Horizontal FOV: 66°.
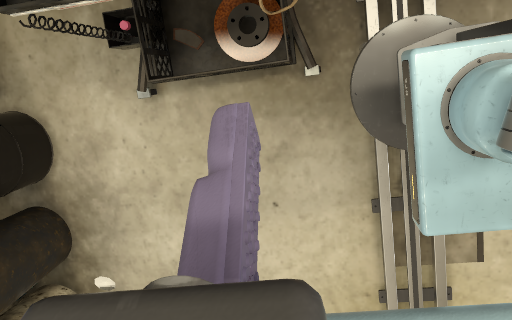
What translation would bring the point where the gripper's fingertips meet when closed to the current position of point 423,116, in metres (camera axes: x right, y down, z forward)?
(0.274, -0.060, 0.529)

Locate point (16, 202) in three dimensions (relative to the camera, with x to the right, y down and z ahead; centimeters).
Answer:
(-112.8, 20.0, 186.3)

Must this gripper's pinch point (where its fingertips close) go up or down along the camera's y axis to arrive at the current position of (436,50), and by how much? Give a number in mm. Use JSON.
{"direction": "up", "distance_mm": 161}

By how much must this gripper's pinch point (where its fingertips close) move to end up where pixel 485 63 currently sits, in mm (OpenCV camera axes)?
(351, -136, 487)

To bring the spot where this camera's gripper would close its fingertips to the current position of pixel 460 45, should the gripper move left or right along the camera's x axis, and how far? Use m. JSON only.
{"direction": "right", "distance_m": 0.319}

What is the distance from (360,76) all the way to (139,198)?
3.559ft

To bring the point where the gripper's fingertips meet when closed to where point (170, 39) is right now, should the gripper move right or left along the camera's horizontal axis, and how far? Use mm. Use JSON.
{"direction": "left", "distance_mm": 318}

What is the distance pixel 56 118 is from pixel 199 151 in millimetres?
656

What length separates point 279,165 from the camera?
1656mm

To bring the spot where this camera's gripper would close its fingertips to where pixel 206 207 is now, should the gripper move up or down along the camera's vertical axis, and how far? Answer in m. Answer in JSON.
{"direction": "down", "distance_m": 0.022}

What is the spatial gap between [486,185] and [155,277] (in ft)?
5.10

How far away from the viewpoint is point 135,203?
1.78m

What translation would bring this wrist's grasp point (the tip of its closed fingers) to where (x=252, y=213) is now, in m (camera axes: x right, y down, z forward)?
(-0.001, 0.024, -0.025)

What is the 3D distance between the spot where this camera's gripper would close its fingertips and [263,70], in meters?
1.50

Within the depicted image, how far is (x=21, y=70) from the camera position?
5.621 feet

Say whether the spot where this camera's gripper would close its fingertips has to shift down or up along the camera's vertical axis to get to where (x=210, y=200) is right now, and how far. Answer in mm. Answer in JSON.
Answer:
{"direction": "down", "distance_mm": 21}

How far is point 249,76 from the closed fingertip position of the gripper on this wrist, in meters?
1.51

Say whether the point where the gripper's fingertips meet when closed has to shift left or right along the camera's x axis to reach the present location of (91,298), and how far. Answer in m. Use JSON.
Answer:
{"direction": "left", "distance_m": 0.017}

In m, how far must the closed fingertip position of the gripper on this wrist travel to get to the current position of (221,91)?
1.53

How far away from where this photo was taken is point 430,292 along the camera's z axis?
5.512ft
